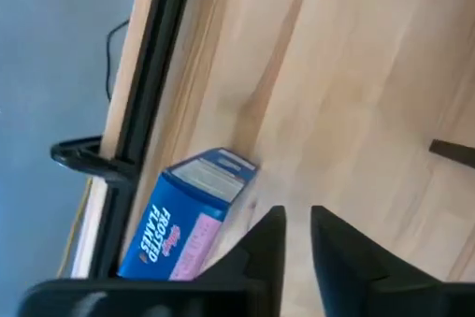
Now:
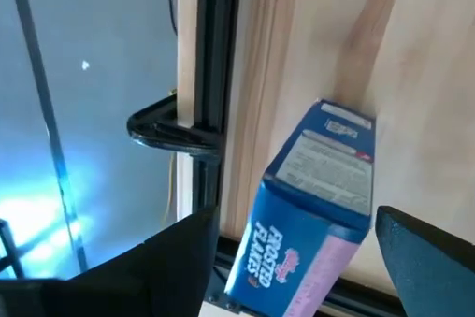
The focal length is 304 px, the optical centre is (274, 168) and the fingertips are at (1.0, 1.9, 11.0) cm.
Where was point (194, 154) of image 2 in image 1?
[110, 180]
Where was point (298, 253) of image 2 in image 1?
[180, 229]
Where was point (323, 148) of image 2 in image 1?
[211, 169]
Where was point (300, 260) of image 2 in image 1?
[180, 235]
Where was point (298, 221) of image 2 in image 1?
[182, 202]
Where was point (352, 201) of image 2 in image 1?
[222, 195]
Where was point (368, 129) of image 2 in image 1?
[251, 169]
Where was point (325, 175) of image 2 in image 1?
[207, 180]
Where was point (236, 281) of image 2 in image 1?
[129, 259]
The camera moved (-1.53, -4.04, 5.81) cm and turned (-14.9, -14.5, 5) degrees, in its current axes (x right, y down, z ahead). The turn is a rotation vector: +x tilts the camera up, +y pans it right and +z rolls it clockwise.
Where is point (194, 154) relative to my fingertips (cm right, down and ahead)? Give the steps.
Match in image 1: (110, 180)
Lens distortion: small
Without the rotation = (110, 180) rotated by (14.9, 14.5, -5) degrees = (196, 112)
Parallax in y = 112 − 154 = -42 px
Pixels from centre = 112 − 168 = -56 px
Depth = (focal length × move down − pixels from centre × move ahead) ÷ parallax = (304 × (-4.04) − (-56) × 5.81) ÷ (-42) = (-1228.16 − (-325.36)) ÷ (-42) = -902.8 ÷ (-42) = 21.5 cm
Right of the camera = (x − centre x) × depth ÷ focal length = (194 − 274) × 21.5 ÷ 304 = -5.7 cm
Down from the camera = (y − centre y) × depth ÷ focal length = (154 − 168) × 21.5 ÷ 304 = -1.0 cm
From the fingertips = (right, down, depth) − fingertips = (-5.7, -1.0, 21.5) − (1.0, 1.9, 11.0) = (-6.7, -2.9, 10.5) cm
If I closed now, would that point be between the fingertips? no
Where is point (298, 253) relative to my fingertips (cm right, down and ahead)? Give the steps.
Match in image 1: (180, 229)
Lens distortion: small
Without the rotation = (180, 229) rotated by (14.9, 14.5, -5) degrees = (263, 152)
Parallax in y = 152 − 253 = -101 px
Pixels from centre = 152 − 168 = -16 px
Depth = (focal length × move down − pixels from centre × move ahead) ÷ parallax = (304 × (-4.04) − (-16) × 5.81) ÷ (-101) = (-1228.16 − (-92.96)) ÷ (-101) = -1135.2 ÷ (-101) = 11.2 cm
Right of the camera = (x − centre x) × depth ÷ focal length = (298 − 274) × 11.2 ÷ 304 = 0.9 cm
Down from the camera = (y − centre y) × depth ÷ focal length = (253 − 168) × 11.2 ÷ 304 = 3.1 cm
From the fingertips = (right, down, depth) − fingertips = (0.9, 3.1, 11.2) − (1.0, 1.9, 11.0) = (-0.1, 1.2, 0.2) cm
If I closed now, would that point be between the fingertips? maybe
